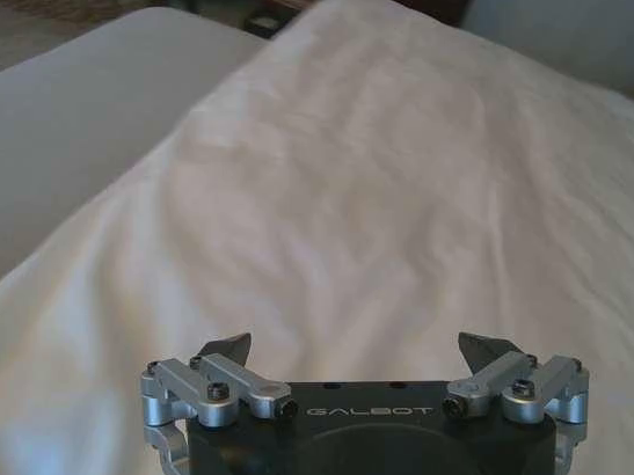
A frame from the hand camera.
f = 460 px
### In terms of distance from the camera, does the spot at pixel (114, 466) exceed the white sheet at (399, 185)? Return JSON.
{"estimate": false}

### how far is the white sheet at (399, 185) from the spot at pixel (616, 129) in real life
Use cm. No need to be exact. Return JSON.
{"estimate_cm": 71}

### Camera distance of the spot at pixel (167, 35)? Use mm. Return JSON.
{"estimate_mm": 1171}

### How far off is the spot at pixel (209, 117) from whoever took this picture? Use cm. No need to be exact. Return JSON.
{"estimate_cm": 63}

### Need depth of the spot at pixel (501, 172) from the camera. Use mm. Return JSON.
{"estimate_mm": 651}

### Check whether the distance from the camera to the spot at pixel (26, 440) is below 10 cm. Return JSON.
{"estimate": false}

